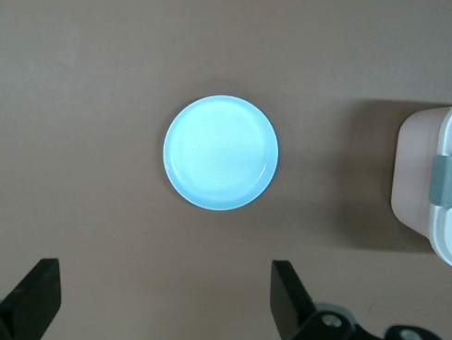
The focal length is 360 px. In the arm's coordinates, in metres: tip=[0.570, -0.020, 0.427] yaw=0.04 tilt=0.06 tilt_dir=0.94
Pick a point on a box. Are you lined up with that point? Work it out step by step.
Box: at (444, 196)
Where the gripper would land: (172, 172)
Offset right in the image ≈ 0.346 m
Offset up in the image ≈ -0.025 m
Image right, in the arm's axes = (cos(yaw), sin(yaw)) = (cos(0.04), sin(0.04)) = (0.999, 0.040)
Image up, in the arm's axes = (-sin(yaw), cos(yaw)) = (-0.040, 0.999)
Move = offset right × image right + offset up × image up = 0.346 × (0.999, 0.040) + (-0.025) × (-0.040, 0.999) = (0.347, -0.011) m
Target = tip + move = (0.570, -0.020) + (0.347, -0.011) = (0.917, -0.031) m
Length of the move = √(0.347² + (-0.011)²) = 0.347 m
Lined up (within 0.02 m)? 0.347 ≥ 0.02, so no
